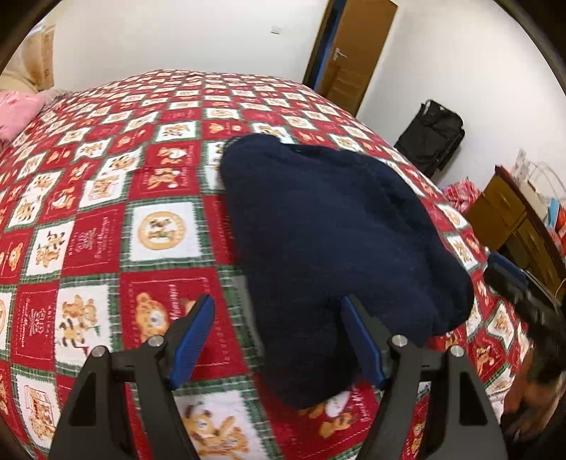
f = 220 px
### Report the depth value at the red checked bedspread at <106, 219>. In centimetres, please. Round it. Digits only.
19

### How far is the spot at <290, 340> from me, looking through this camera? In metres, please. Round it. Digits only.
0.12

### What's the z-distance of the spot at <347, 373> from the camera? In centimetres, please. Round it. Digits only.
11

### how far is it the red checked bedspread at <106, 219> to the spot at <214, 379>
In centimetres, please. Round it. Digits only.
21

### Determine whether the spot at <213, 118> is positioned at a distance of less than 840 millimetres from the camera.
yes

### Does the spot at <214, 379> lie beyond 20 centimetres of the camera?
no

